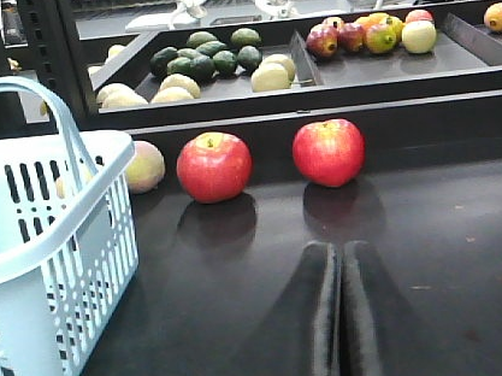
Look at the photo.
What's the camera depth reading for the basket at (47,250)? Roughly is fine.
429 millimetres
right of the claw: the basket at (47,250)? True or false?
false
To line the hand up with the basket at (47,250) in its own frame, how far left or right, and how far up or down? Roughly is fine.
204 millimetres to the left, then 157 millimetres down
